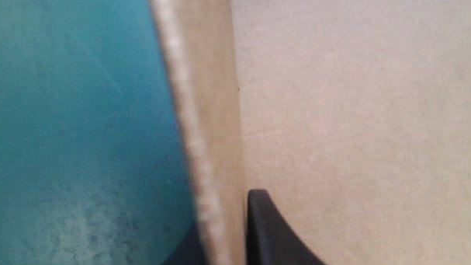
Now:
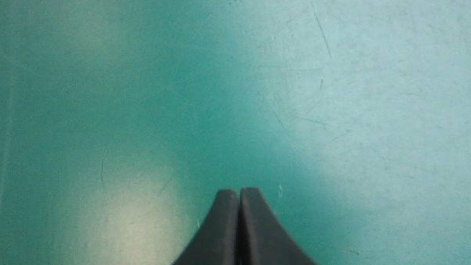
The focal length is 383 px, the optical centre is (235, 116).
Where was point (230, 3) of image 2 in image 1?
out of view
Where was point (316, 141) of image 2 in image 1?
out of view
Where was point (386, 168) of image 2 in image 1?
out of view
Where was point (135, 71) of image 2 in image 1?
out of view
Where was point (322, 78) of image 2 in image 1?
out of view
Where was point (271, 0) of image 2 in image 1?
out of view
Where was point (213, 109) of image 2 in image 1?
out of view
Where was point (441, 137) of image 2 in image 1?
out of view
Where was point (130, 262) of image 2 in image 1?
out of view
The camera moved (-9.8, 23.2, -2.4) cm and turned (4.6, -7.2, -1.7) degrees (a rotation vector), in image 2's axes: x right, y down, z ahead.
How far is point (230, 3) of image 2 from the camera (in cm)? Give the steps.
Match in image 1: out of view, so can't triangulate
Estimated depth ≈ 24.7 cm
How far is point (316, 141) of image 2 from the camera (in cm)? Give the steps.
Match in image 1: out of view, so can't triangulate
Estimated depth ≈ 22.8 cm
